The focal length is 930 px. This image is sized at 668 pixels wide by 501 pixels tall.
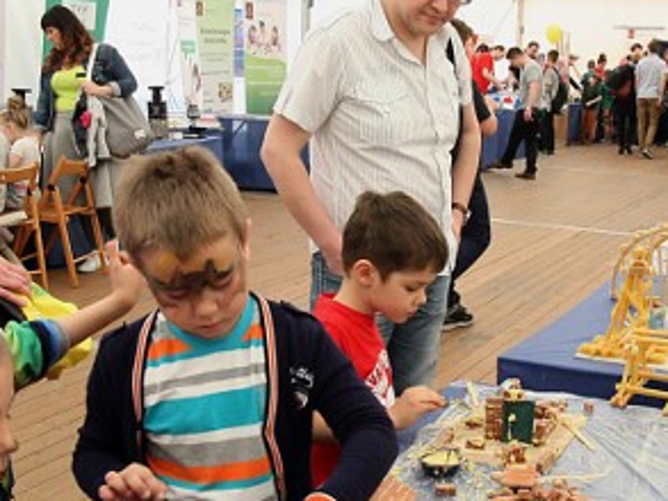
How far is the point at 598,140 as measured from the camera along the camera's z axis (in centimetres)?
2138

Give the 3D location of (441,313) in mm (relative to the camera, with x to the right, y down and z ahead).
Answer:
(363, 212, 3134)

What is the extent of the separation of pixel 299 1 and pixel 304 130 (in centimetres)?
1271

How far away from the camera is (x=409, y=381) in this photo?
315cm

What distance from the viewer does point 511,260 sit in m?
8.80

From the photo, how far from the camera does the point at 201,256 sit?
1793 millimetres

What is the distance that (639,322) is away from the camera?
3.12 metres

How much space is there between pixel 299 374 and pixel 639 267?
1.69 m

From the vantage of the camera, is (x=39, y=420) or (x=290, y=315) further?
(x=39, y=420)

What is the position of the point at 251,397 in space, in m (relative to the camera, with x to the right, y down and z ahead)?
(-0.16, 0.30, 1.91)

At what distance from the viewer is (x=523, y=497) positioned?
6.63 ft

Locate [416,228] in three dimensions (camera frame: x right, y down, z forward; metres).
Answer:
(0.21, -0.05, 2.42)

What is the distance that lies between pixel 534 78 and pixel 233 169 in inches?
213

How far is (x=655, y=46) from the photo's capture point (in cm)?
1960

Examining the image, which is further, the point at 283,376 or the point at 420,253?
the point at 420,253

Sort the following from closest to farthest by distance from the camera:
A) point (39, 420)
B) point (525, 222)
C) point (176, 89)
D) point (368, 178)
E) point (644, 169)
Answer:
point (368, 178), point (39, 420), point (525, 222), point (176, 89), point (644, 169)

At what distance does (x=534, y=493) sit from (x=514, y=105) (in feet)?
47.0

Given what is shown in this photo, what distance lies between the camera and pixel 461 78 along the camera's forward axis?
3.41 m

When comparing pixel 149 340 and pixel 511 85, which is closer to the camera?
pixel 149 340

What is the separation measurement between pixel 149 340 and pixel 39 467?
9.14ft

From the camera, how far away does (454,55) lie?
3377 millimetres

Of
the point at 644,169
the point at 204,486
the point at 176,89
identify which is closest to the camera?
the point at 204,486

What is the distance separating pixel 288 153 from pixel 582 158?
15.7 m
